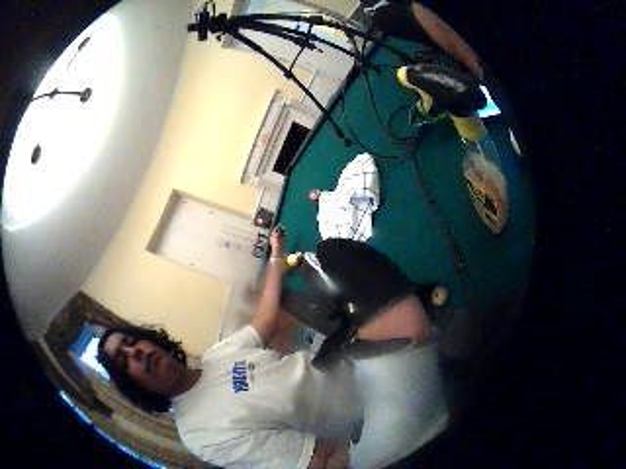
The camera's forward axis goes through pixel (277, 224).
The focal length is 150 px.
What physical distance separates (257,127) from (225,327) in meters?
3.92

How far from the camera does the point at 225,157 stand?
9.791 feet

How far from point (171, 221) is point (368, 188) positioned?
145.79 inches

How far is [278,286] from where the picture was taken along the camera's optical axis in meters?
0.65

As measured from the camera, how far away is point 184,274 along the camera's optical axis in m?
2.56

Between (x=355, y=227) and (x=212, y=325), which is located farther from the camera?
(x=212, y=325)

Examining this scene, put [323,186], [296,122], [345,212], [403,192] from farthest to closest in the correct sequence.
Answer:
[296,122]
[323,186]
[345,212]
[403,192]

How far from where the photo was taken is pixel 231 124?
2.75 m

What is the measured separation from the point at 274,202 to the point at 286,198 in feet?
6.53

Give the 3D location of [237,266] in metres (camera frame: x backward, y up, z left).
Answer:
(-3.090, -0.901, 0.845)

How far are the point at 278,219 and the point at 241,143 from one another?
7.802 feet

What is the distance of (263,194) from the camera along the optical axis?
3349mm

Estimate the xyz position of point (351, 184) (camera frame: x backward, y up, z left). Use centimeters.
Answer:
(-38.8, 11.1, -20.4)

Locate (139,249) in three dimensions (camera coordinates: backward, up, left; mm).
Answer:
(-2439, -522, 2888)

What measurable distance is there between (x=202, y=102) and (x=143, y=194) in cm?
248.2

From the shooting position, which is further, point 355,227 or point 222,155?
point 222,155

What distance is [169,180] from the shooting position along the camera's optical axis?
287.3cm

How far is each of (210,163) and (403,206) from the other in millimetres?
3445

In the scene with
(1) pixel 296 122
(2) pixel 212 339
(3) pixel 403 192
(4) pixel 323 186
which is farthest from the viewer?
(1) pixel 296 122

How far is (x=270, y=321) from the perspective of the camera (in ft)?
1.82

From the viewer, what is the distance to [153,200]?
9.370 feet

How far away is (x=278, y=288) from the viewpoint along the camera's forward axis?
64.6 centimetres

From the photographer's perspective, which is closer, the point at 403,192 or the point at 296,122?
the point at 403,192
